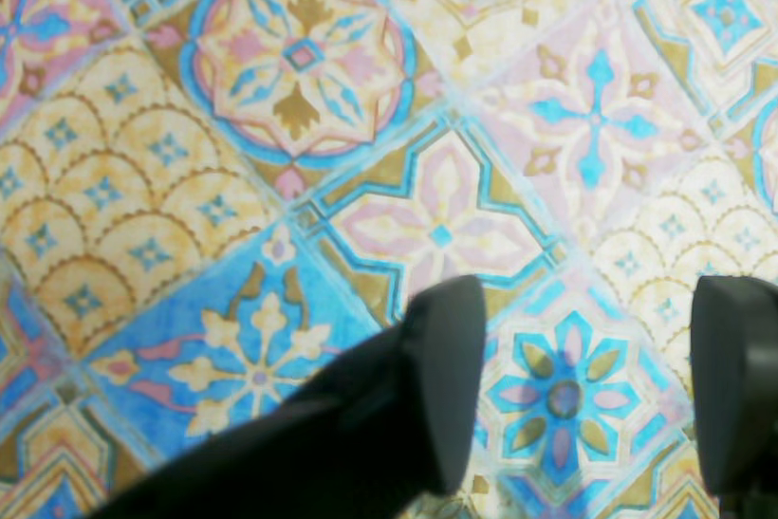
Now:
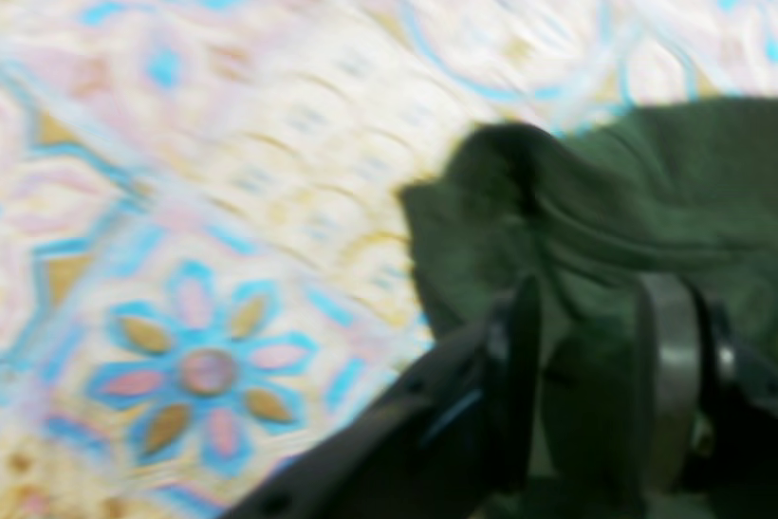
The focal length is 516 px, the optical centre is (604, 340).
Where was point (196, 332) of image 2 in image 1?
[568, 368]
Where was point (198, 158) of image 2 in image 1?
[598, 240]
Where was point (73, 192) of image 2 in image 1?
[511, 242]
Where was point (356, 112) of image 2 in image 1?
[707, 229]
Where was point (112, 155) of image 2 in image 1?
[545, 225]
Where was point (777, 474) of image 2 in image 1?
on the gripper
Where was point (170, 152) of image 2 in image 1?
[582, 231]
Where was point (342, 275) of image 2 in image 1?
[669, 349]
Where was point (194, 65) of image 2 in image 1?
[612, 173]
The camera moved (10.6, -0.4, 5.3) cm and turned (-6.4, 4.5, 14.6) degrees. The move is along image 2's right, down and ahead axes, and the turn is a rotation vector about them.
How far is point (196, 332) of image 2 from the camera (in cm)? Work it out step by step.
In image 1: (568, 368)
Lens distortion: small
With the camera's turn undone = (568, 368) rotated by (6.4, -4.5, -14.6) degrees = (528, 324)
Disparity in x = 528 - 196 = 332 px
Pixels from centre = 528 - 604 = -76 px
Depth = (focal length * move right - pixels from centre * move ahead) / disparity = (516 * 10.6 - (-76) * 5.3) / 332 = (5469.6 - (-402.8)) / 332 = 5872.4 / 332 = 17.7 cm
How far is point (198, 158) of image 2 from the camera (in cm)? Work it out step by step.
In image 1: (598, 240)
Lens distortion: small
With the camera's turn undone = (598, 240) rotated by (6.4, -4.5, -14.6) degrees = (524, 189)
Disparity in x = 524 - 198 = 326 px
Pixels from centre = 524 - 604 = -80 px
Depth = (focal length * move right - pixels from centre * move ahead) / disparity = (516 * 10.6 - (-80) * 5.3) / 326 = (5469.6 - (-424)) / 326 = 5893.6 / 326 = 18.1 cm
